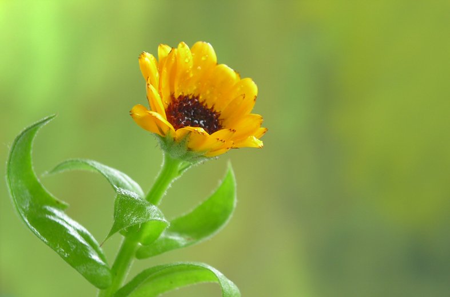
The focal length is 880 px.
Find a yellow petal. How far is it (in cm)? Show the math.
Location: (167, 76)
Edge pixels: (164, 107), (172, 48)
Span in pixels = √((172 − 164)² + (107 − 48)²) = 60 px
Actual span ≈ 1.8 cm
Depth = focal length × actual span / span in pixels = 880 × 1.8 / 60 = 26.4 cm
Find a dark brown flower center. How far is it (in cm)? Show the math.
Location: (192, 114)
Edge pixels: (167, 106), (221, 125)
Span in pixels = √((221 − 167)² + (125 − 106)²) = 57 px
Actual span ≈ 1.8 cm
Depth = focal length × actual span / span in pixels = 880 × 1.8 / 57 = 27.8 cm
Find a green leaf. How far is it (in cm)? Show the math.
Location: (52, 213)
Edge pixels: (11, 148), (99, 287)
Span in pixels = √((99 − 11)² + (287 − 148)²) = 165 px
Actual span ≈ 4.9 cm
Depth = focal length × actual span / span in pixels = 880 × 4.9 / 165 = 26.1 cm
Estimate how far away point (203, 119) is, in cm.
27.6
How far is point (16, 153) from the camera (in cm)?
26.3
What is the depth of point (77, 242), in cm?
26.4
